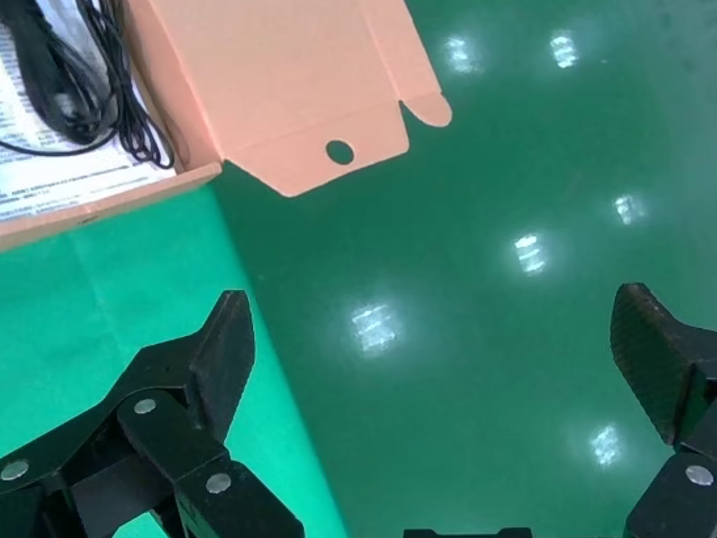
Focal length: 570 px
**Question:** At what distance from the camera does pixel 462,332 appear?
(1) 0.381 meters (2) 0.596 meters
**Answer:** (2) 0.596 meters

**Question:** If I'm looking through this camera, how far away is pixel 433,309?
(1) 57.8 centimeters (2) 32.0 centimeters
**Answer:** (1) 57.8 centimeters

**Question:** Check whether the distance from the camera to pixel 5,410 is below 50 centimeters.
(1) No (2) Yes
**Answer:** (2) Yes

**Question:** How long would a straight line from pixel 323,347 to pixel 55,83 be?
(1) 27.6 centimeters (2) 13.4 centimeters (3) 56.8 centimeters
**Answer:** (1) 27.6 centimeters

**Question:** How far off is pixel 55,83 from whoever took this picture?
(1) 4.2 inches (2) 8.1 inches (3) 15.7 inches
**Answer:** (3) 15.7 inches

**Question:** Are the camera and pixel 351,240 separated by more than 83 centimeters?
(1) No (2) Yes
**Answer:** (1) No

